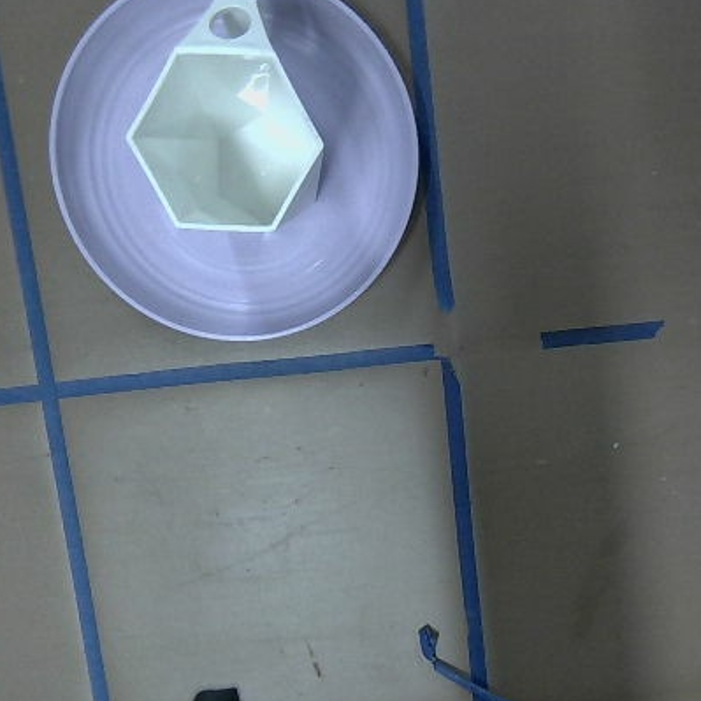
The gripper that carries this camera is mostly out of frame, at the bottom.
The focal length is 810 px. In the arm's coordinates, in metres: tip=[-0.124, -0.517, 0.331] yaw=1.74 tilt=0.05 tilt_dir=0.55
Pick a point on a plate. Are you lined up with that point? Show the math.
Plate: at (218, 296)
Going straight down, the gripper lands at: (441, 412)
Error right in the image ~ -0.129 m
Error up in the image ~ 0.072 m
Image right, in the arm's axes = (cos(yaw), sin(yaw)) = (cos(1.74), sin(1.74)) = (-0.168, 0.986)
Image up, in the arm's axes = (-sin(yaw), cos(yaw)) = (-0.986, -0.168)
Move = error right * image right + error up * image up = -0.129 * (-0.168, 0.986) + 0.072 * (-0.986, -0.168) = (-0.049, -0.139) m
Target = tip + move = (-0.124, -0.517) + (-0.049, -0.139) = (-0.173, -0.656) m
Length of the move = sqrt((-0.049)**2 + (-0.139)**2) = 0.147 m
Lined up (within 0.02 m)? 0.147 >= 0.02, so no
